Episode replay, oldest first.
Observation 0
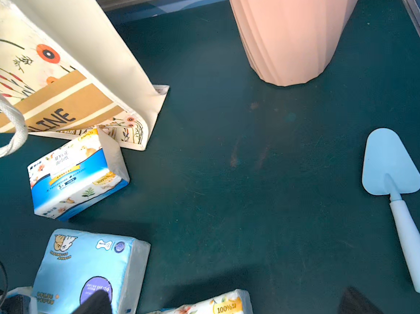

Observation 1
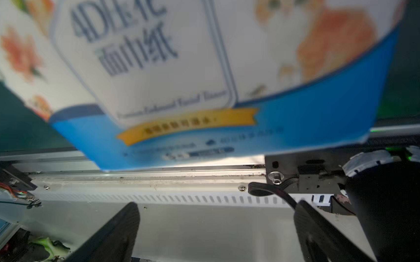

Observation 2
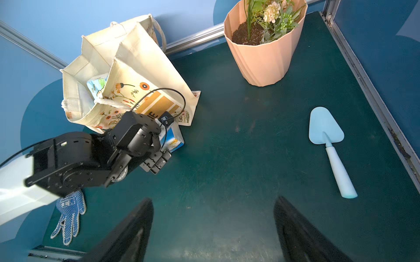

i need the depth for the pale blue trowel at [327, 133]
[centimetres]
around 37.2 cm

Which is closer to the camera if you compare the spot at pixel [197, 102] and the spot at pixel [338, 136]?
the spot at pixel [338, 136]

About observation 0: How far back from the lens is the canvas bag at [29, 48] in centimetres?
around 30.9 cm

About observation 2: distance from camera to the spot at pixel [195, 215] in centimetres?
around 41.1 cm

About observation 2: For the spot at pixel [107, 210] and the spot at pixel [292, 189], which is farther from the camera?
the spot at pixel [107, 210]

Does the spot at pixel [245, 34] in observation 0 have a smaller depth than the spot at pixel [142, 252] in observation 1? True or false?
true

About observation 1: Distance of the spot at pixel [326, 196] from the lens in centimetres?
around 17.5 cm

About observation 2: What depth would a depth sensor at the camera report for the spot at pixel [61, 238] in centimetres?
around 53.4 cm

